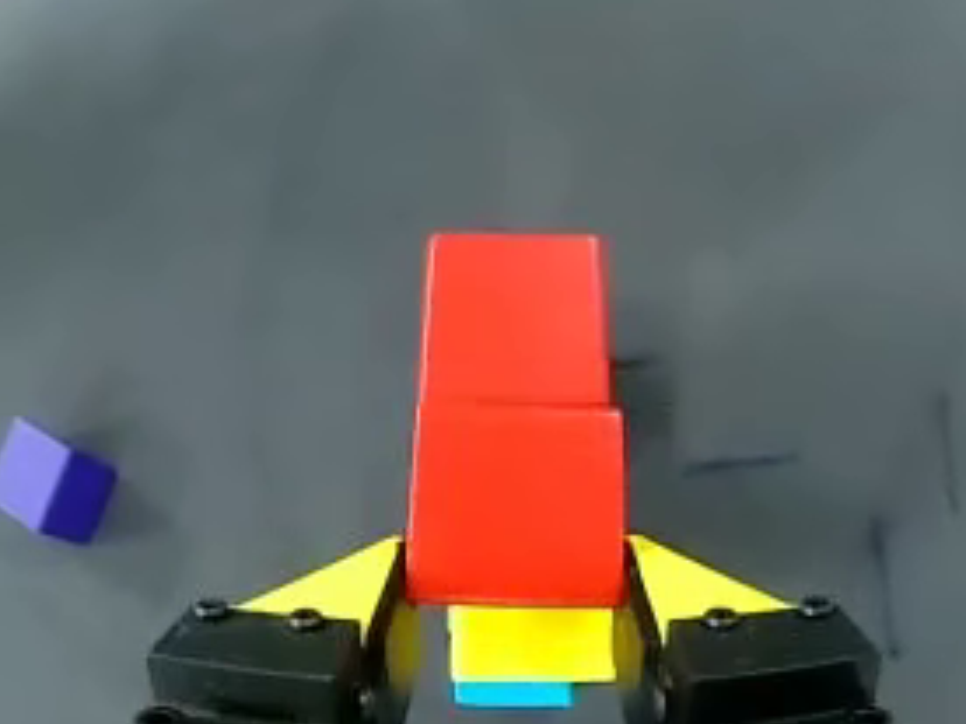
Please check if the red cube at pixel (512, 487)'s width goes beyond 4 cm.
nope
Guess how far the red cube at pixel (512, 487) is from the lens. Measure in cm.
Depth: 9.9 cm.
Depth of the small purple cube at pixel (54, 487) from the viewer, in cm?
Roughly 18.7 cm.
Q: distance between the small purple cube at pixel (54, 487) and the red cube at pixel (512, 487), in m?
I get 0.175 m.
